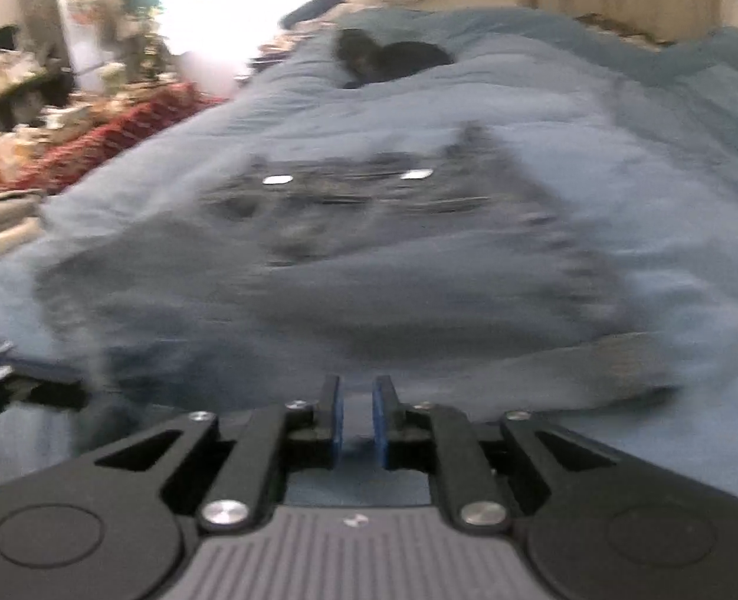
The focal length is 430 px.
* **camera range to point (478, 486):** 0.07 meters
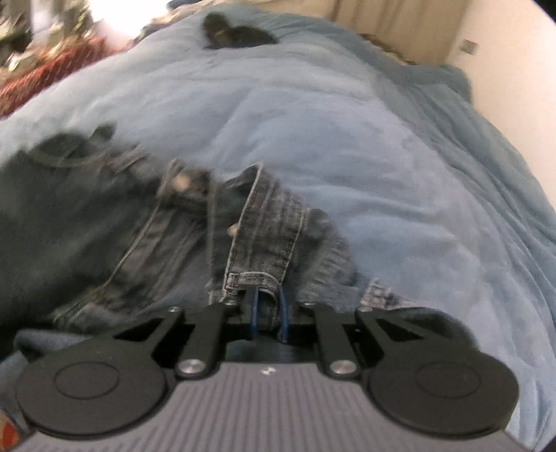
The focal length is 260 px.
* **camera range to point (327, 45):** 0.95 meters
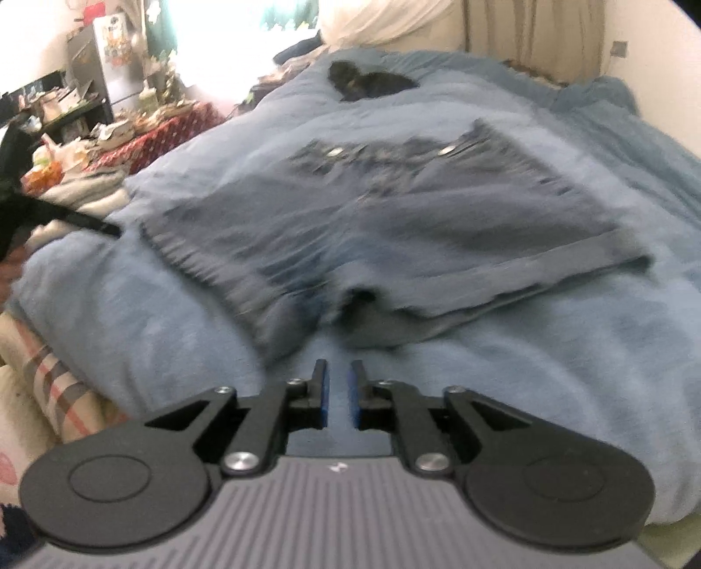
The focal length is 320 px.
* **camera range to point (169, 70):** 2.06 meters
